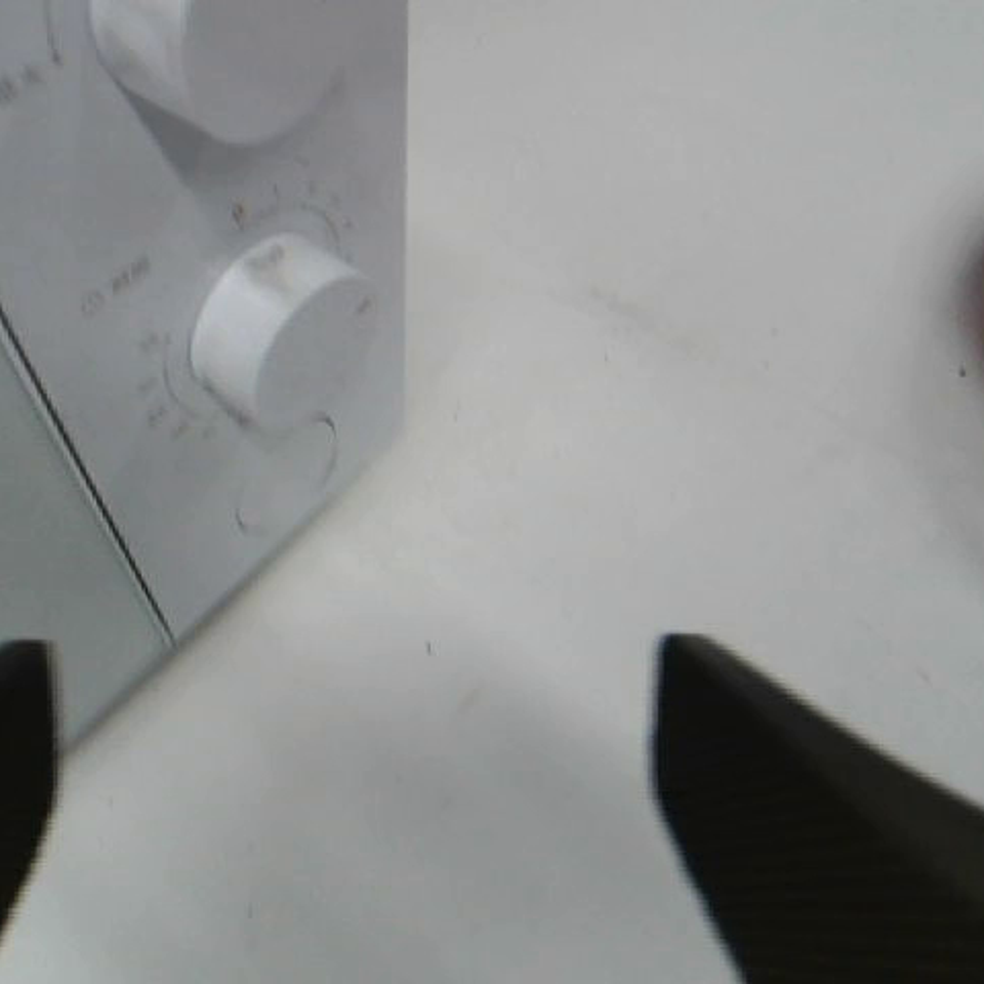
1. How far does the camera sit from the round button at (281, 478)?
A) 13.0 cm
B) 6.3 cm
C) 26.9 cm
C) 26.9 cm
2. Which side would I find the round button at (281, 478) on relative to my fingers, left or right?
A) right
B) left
B) left
